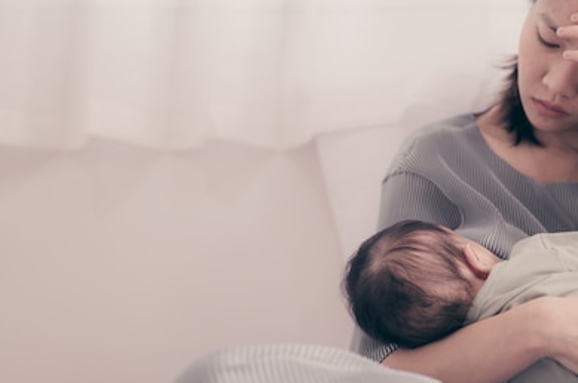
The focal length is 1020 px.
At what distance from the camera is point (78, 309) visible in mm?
1761

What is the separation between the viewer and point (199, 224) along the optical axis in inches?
69.2

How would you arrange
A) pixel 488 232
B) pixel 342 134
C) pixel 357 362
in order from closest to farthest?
pixel 357 362 < pixel 488 232 < pixel 342 134

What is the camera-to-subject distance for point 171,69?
5.70 feet

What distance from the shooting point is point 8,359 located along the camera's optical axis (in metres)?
1.76

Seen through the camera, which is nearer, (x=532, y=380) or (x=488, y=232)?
(x=532, y=380)

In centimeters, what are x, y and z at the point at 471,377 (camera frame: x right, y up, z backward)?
(21, -22, -118)

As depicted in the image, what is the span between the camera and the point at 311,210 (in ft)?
5.73

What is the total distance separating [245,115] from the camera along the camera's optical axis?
1.72m

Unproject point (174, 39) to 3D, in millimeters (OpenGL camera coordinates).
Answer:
(-193, 258, -1738)

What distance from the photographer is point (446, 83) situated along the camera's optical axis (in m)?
1.69

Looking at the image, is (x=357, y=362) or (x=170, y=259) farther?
(x=170, y=259)

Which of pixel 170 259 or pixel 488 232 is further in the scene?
pixel 170 259

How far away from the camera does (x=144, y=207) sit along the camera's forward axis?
1.76 meters

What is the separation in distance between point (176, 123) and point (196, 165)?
0.27ft

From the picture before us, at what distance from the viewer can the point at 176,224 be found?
1759 millimetres

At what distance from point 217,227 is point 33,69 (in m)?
0.41

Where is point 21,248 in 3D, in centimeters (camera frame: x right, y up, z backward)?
(-46, -10, -178)

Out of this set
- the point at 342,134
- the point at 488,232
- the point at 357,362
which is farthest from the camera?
the point at 342,134

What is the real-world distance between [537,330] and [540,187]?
403mm

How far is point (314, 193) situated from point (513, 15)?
1.48 ft

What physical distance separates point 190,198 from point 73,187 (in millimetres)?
202

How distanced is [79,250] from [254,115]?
14.9 inches
